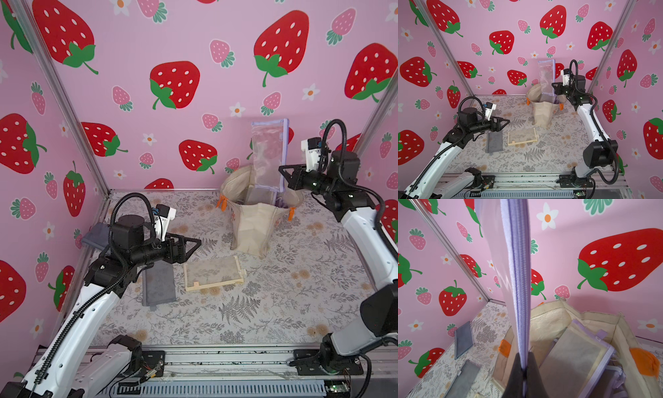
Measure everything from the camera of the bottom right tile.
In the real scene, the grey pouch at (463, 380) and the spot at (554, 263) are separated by 24.5 inches, point to point.
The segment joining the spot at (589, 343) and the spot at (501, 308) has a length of 23.4 inches.
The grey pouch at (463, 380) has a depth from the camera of 19.9 inches.
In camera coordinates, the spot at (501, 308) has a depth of 30.4 inches.
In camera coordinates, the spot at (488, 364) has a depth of 20.4 inches.
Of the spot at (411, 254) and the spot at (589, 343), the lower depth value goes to the spot at (589, 343).
